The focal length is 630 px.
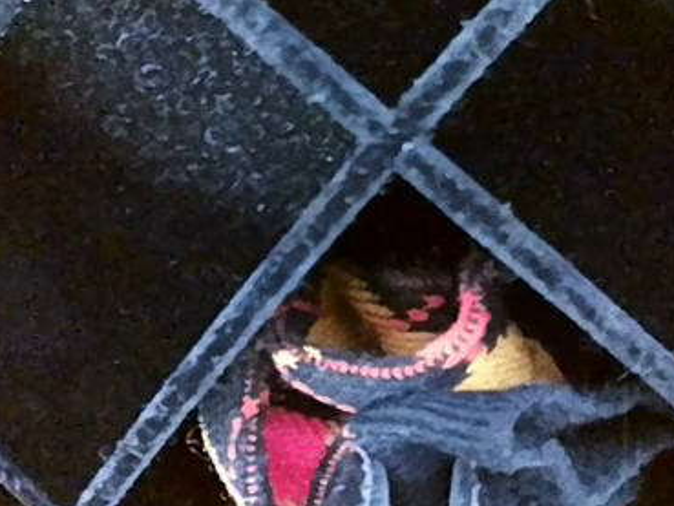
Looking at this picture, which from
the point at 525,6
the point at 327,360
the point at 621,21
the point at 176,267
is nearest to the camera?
the point at 525,6

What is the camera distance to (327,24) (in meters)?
0.117

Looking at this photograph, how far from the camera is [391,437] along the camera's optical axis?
84 mm

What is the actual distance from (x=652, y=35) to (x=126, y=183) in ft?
0.375

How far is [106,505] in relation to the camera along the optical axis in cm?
8.6

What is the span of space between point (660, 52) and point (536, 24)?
0.027 meters

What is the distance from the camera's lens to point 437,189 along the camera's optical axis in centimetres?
7.0

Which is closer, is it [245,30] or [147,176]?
[245,30]

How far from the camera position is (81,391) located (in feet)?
0.365

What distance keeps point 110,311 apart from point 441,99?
93 millimetres

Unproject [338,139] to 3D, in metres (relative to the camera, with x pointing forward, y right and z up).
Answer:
(0.121, 0.000, 0.022)

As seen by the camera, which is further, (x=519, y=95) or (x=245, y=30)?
(x=519, y=95)

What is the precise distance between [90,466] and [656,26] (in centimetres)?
13.5

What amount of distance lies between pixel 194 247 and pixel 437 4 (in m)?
0.070

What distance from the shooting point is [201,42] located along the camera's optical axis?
120mm

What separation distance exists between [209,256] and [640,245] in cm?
9.0

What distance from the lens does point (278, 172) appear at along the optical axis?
0.124 metres

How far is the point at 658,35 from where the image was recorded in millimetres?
110

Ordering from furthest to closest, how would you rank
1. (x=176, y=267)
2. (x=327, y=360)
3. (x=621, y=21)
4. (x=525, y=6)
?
1. (x=176, y=267)
2. (x=621, y=21)
3. (x=327, y=360)
4. (x=525, y=6)

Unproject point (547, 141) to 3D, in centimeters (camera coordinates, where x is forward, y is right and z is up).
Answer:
(11.7, 4.1, 2.2)

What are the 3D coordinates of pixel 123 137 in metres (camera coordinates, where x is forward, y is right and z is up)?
(0.127, -0.046, 0.024)

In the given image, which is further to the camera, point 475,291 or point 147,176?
point 147,176

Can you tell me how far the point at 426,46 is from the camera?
116 mm
